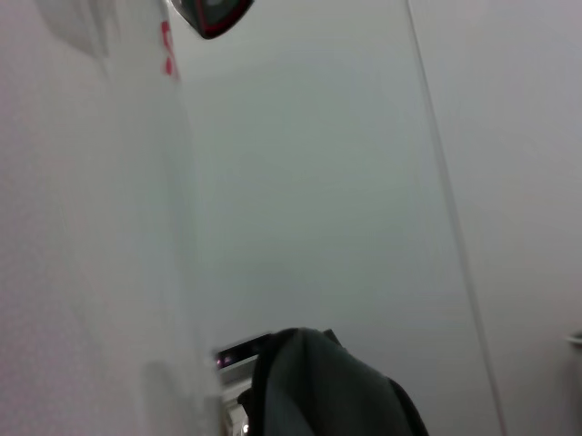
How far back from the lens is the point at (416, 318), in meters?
0.778 m.
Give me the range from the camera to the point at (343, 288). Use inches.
30.3 in.
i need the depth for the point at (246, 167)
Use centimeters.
77.1 cm.
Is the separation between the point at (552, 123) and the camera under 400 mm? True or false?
False.
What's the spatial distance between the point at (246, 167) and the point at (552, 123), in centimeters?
45.7 cm.
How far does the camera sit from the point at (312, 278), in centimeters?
76.7 cm.
